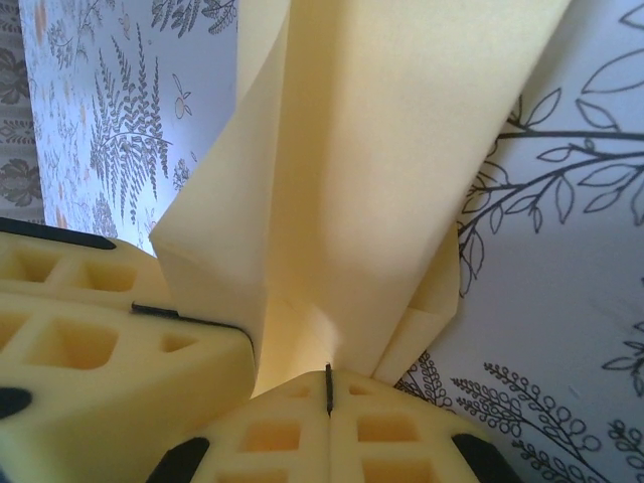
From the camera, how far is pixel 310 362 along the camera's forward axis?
95mm

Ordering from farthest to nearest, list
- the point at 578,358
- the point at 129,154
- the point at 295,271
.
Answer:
the point at 129,154 > the point at 295,271 > the point at 578,358

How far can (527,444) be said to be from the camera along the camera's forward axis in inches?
2.48

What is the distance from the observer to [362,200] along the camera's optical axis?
0.238 ft

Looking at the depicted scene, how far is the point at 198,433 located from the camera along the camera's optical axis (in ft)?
0.21

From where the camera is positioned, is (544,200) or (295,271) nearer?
(544,200)

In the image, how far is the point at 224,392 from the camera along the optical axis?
7.0 cm

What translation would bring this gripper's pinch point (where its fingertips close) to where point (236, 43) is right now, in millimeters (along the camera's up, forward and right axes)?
(93, 20, -27)

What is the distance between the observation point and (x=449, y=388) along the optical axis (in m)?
0.07

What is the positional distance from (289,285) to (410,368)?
3.2cm

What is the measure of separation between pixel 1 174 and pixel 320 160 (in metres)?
0.65

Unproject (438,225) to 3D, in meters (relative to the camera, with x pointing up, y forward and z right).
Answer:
(0.003, 0.065, 0.019)

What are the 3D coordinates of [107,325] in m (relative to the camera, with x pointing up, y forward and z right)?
(-0.014, 0.063, -0.035)

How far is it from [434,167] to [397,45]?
2.0 centimetres

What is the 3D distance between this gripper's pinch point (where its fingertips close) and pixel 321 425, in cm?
2.7

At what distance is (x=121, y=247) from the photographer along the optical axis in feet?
0.28

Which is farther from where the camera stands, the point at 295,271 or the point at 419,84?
the point at 295,271

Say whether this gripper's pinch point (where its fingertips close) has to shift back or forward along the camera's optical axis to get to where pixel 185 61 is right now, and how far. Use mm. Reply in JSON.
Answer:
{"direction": "forward", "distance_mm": 48}

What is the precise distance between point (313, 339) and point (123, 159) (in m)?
0.18

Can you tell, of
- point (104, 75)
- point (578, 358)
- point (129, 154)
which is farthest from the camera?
point (104, 75)

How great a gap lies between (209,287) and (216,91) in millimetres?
80

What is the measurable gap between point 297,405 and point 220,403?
1.4 centimetres

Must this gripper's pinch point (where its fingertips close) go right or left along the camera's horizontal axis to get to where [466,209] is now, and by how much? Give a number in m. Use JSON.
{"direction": "right", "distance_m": 0.023}

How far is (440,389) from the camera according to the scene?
0.245 feet

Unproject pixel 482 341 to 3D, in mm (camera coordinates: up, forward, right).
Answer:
(-17, 67, 27)

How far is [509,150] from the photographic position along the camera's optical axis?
59mm
